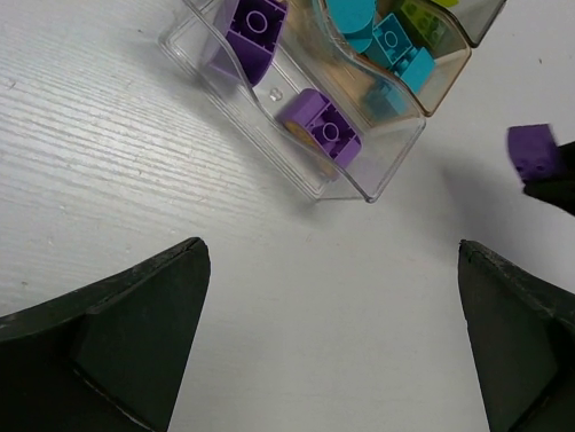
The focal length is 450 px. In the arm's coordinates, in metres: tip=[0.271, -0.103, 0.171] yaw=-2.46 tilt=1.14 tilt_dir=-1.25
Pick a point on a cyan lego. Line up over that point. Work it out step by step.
Cyan lego: at (391, 45)
Going straight down, the gripper lands at: (179, 253)
Error right in the picture ≈ 0.149 m
Error up in the picture ≈ 0.169 m
Picture right, in the arm's axes = (cos(yaw), sin(yaw)) = (cos(-2.46), sin(-2.46)) = (-0.777, -0.630)
Picture up, in the arm's axes = (-sin(yaw), cos(yaw)) = (0.630, -0.777)
Move = error right × picture right + error up × picture up = 0.149 × (-0.777, -0.630) + 0.169 × (0.630, -0.777) = (-0.009, -0.225) m
Goal = tip + move = (0.271, -0.103) + (-0.009, -0.225) = (0.262, -0.328) m
Length of the move = √((-0.009)² + (-0.225)²) = 0.225 m
Lined up before the move (within 0.02 m)? 0.225 ≥ 0.02, so no
